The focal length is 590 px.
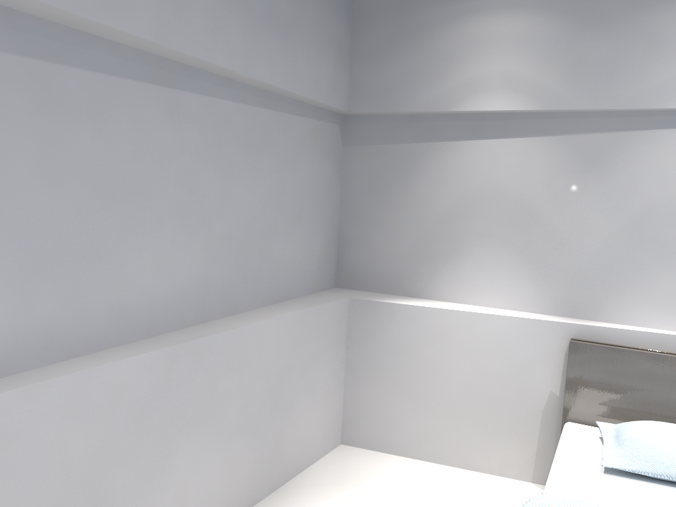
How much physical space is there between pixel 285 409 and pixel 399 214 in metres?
1.35

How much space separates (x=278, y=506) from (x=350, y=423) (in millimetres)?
812

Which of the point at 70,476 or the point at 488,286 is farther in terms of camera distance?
the point at 488,286

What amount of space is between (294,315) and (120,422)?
1096mm

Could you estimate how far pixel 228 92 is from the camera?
2.63m

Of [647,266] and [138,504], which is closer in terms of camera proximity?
[138,504]

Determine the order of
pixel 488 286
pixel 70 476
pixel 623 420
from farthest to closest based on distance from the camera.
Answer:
pixel 488 286, pixel 623 420, pixel 70 476

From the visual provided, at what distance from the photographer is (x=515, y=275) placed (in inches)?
129

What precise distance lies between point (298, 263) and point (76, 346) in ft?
4.95

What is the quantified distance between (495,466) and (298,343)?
1.31 meters

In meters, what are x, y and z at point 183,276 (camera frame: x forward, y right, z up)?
(2.48, -0.65, -0.10)

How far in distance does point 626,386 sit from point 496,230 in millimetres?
1040

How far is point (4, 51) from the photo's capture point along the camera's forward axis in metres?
1.70

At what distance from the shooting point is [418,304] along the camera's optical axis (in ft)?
11.0

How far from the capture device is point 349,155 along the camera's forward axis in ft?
12.1

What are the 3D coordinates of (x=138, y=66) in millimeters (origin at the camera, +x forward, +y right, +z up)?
(2153, -735, 688)

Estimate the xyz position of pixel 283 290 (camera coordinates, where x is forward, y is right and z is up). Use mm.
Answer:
(3218, -299, -201)

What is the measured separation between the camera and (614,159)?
302 cm

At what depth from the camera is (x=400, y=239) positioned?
358cm

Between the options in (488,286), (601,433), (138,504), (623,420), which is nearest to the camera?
(138,504)

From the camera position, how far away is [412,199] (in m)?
3.52

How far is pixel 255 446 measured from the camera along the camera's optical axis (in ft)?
9.10
